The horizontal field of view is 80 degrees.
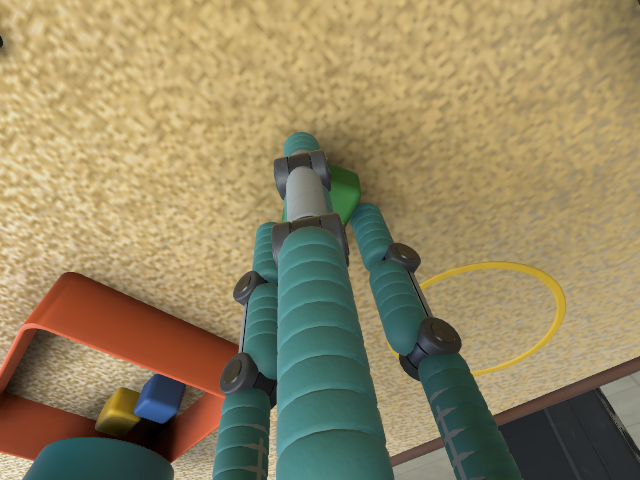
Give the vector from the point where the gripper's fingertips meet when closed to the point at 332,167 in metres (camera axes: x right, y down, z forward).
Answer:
(0.008, -0.023, 0.005)

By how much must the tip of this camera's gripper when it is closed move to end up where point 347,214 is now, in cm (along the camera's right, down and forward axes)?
(1.5, -0.1, 0.3)

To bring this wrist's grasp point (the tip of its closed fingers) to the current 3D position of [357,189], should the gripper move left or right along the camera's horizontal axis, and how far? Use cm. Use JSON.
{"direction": "right", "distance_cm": 1.9}

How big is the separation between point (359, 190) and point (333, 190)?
0.012 metres

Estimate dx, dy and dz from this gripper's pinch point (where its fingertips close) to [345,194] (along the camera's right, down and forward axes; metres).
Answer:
(0.014, -0.009, -0.004)

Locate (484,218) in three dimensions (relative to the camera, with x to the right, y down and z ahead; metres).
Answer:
(0.093, -0.012, 0.216)

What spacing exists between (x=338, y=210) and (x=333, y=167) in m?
0.021

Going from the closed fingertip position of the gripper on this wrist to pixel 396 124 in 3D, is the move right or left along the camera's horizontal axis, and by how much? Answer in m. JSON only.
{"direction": "right", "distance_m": 0.039}

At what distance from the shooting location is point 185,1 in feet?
0.498

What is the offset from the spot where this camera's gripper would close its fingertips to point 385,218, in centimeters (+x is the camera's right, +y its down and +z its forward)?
(3.9, -0.1, 4.0)

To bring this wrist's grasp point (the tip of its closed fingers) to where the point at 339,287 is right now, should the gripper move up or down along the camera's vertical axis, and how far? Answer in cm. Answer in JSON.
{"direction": "down", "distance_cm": 2.0}

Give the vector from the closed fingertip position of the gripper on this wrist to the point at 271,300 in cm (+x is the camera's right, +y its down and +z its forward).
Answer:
(-1.7, 3.4, -2.7)

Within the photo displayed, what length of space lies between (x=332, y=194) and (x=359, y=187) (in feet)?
0.045

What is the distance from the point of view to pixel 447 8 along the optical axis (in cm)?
15.4

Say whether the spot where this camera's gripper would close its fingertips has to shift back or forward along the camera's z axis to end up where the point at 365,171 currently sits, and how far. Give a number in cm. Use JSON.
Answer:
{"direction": "forward", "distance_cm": 2.2}

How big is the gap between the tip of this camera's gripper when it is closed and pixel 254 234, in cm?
5.9

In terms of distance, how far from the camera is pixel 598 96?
6.90 inches

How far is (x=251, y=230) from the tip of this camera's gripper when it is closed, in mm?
59

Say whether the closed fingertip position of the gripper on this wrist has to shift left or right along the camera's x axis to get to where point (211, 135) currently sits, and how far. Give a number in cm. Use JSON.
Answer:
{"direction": "left", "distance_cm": 5.0}

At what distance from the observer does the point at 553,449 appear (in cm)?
60.0
